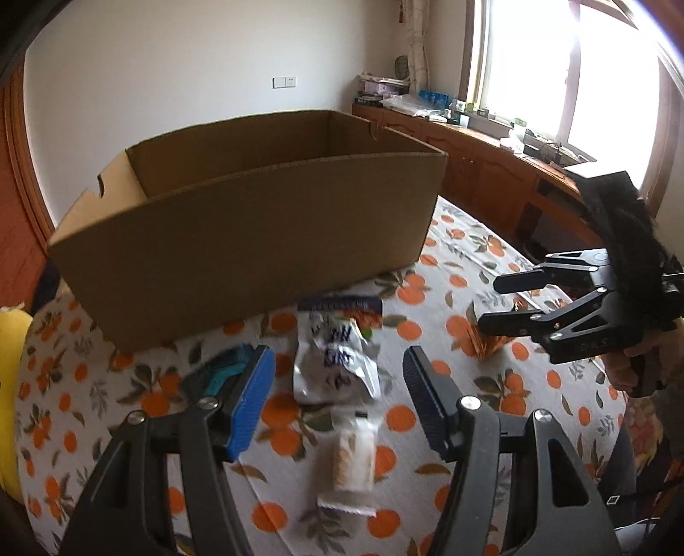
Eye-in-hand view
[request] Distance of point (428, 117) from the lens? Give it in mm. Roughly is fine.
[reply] 1301 mm
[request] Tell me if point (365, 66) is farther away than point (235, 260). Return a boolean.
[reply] true
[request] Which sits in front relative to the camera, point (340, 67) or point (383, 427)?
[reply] point (383, 427)
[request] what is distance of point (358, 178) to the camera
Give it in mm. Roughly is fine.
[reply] 165 mm
